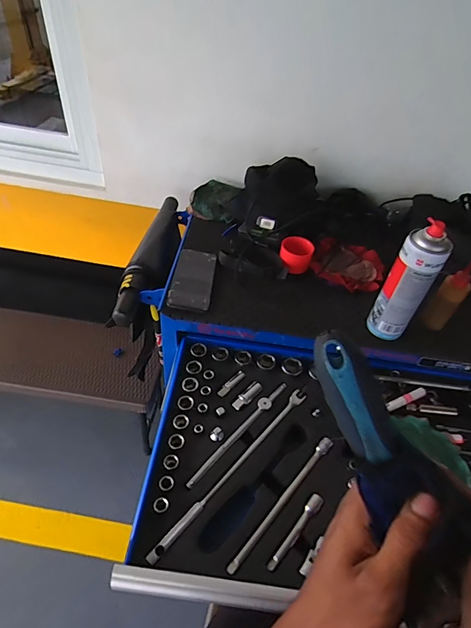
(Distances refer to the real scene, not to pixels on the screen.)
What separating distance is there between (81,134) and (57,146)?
0.118 meters

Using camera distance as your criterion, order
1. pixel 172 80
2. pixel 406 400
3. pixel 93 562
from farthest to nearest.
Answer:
pixel 93 562
pixel 172 80
pixel 406 400

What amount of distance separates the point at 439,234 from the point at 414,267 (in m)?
0.059

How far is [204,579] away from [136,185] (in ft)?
3.300

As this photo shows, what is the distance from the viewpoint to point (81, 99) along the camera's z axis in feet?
3.270

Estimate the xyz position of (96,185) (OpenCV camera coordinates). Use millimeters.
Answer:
(-408, -376, 1142)

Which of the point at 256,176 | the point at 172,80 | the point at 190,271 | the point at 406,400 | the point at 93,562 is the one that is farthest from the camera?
the point at 93,562

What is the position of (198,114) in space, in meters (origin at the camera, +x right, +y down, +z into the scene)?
(-0.098, -0.528, 1.028)

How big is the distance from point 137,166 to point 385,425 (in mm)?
1059

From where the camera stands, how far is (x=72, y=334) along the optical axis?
1.458m

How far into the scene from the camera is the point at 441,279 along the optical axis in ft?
2.218

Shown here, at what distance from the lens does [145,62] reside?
0.946 metres

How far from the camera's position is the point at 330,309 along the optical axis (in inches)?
32.20

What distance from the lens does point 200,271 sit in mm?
769

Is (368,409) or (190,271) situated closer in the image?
(368,409)

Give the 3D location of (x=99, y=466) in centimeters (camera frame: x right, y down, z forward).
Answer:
(-56.7, 63.6, 162.6)

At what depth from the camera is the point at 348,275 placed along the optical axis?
803mm

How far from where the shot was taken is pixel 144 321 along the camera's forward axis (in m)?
0.870

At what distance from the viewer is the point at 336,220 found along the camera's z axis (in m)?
0.901

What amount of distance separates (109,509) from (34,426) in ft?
1.492

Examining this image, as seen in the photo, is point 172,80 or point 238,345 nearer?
point 238,345

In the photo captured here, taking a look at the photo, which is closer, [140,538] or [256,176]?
[140,538]

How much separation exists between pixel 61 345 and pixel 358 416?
4.598 ft
